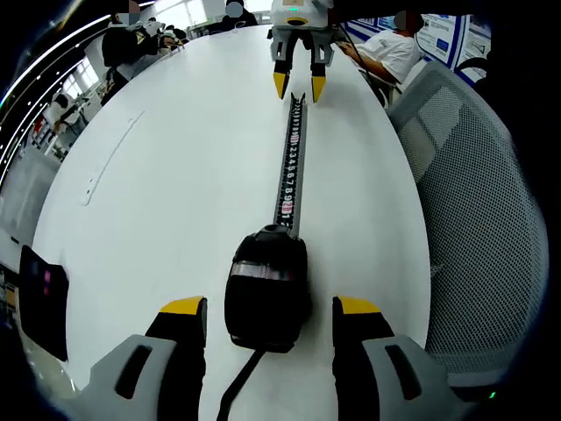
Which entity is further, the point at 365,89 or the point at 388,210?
the point at 365,89

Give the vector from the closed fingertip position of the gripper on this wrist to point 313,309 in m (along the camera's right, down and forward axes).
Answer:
(0.032, 0.033, 0.044)

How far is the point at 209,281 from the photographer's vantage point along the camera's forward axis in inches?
6.83

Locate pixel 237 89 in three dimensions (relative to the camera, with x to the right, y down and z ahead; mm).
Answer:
(-84, -268, 331)

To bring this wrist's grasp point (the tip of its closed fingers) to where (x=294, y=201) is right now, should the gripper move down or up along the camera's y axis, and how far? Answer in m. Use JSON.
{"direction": "up", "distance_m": 0.072}

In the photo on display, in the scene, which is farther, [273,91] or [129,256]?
[273,91]

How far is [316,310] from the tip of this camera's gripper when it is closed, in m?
0.065

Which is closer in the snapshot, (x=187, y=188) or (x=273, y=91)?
(x=187, y=188)

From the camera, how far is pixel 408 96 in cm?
21.2

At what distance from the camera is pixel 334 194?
0.206 m

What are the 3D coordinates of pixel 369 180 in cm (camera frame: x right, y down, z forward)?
(11.8, -4.2, 21.1)

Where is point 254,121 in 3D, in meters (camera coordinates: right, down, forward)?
(-0.034, -0.149, 0.272)

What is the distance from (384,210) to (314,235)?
0.093 metres

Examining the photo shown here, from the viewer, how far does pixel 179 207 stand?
0.214 metres

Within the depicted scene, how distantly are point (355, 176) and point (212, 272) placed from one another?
0.200 m

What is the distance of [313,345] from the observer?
14.0 centimetres

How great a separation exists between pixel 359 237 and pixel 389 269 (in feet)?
0.167

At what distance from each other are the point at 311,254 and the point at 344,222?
52mm

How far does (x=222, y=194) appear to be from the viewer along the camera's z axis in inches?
8.53

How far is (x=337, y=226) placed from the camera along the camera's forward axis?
0.626 ft

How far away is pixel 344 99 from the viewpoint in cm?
28.8

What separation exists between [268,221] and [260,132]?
0.467 ft

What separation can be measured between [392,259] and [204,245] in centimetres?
20.7

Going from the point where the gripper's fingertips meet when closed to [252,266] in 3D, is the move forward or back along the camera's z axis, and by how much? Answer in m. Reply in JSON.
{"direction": "back", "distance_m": 0.028}

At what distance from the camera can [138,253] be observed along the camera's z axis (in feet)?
0.622

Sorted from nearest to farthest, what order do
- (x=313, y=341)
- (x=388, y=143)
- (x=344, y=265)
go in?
(x=313, y=341) → (x=344, y=265) → (x=388, y=143)

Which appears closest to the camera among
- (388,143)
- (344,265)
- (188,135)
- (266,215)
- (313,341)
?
(313,341)
